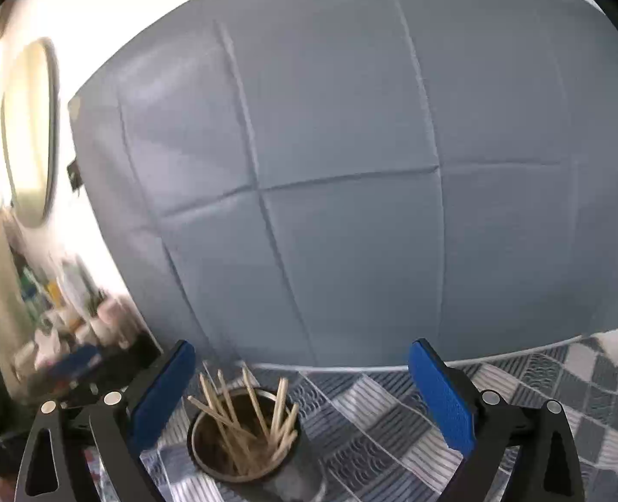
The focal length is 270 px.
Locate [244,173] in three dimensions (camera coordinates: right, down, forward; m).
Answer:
(-0.077, -0.094, 0.305)

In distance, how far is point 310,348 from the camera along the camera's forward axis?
0.415 m

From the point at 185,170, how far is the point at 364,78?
0.251m

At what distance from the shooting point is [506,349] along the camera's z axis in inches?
13.19

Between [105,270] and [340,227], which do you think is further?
[105,270]

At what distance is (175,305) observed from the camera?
1.464 ft

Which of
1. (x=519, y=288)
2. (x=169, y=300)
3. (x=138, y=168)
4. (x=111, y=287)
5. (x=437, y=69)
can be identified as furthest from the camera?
(x=111, y=287)

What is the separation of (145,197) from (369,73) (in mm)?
356

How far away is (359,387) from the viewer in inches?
15.12

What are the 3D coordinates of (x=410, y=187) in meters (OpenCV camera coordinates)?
(0.111, -0.071, 0.271)

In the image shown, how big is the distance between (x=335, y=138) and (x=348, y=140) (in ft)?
0.044

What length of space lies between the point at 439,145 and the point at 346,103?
0.108 meters

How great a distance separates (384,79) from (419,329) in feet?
1.074

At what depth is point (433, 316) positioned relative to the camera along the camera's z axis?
335mm

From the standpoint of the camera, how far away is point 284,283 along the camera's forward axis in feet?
1.189

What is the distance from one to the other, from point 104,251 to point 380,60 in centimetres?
59.2

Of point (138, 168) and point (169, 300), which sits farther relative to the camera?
point (169, 300)

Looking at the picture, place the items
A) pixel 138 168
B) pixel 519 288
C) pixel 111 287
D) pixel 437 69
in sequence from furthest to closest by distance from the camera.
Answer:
1. pixel 111 287
2. pixel 138 168
3. pixel 519 288
4. pixel 437 69

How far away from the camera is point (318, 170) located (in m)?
0.286

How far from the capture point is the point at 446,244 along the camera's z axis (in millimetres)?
288

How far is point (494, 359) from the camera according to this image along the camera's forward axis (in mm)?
343

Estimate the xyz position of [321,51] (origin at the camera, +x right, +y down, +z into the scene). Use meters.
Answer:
(0.015, -0.217, 0.228)
